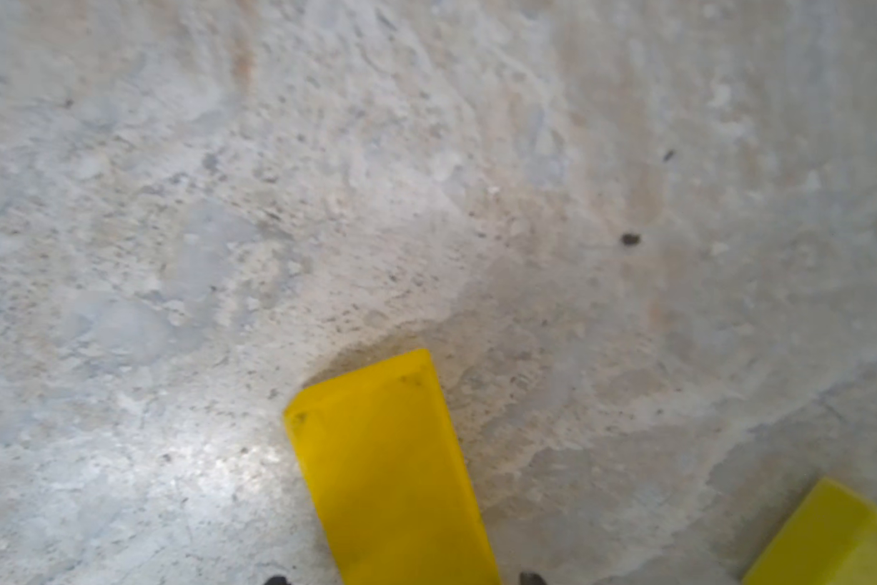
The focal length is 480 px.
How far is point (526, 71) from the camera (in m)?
0.09
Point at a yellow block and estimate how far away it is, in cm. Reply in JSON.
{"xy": [411, 461], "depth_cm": 9.1}
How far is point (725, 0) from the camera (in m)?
0.09
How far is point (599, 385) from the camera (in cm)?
10.3
